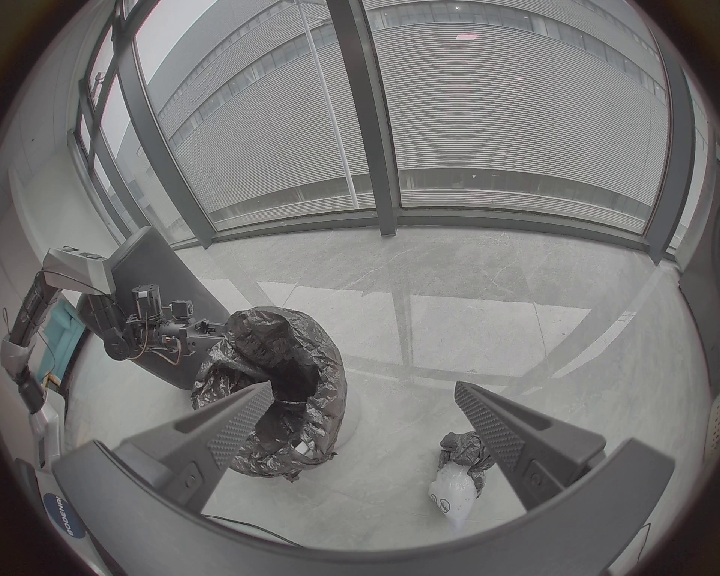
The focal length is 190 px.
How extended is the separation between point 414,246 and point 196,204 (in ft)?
5.345

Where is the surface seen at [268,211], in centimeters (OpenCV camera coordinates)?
(-57.3, -48.5, 108.6)

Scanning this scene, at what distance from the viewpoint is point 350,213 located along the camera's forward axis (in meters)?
0.946

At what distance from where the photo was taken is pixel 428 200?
2.604 feet

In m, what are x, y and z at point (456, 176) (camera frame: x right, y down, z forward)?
(0.389, -0.460, 0.674)

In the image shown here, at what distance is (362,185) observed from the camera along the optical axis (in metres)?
0.831

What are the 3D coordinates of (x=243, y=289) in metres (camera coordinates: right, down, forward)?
(-0.531, -0.001, 0.799)

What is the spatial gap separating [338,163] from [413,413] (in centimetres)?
96.1

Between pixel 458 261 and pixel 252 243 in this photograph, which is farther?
pixel 252 243

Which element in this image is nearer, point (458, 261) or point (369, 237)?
point (458, 261)

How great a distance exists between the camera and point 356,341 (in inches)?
20.08

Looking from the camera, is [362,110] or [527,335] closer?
[527,335]

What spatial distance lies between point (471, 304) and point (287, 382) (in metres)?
0.500

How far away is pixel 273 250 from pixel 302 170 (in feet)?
1.430

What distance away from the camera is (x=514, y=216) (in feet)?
2.150

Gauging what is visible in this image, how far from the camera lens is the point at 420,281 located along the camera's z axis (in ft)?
1.977

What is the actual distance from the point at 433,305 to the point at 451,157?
0.583 m

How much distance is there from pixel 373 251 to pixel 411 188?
1.103ft

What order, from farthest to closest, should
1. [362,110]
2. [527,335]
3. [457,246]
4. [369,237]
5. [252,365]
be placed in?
[369,237]
[457,246]
[362,110]
[527,335]
[252,365]

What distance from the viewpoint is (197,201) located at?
1.150 m

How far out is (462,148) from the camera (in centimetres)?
58.5

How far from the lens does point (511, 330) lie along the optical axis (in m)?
0.417

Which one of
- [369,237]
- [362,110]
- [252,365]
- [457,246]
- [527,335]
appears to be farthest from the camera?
[369,237]
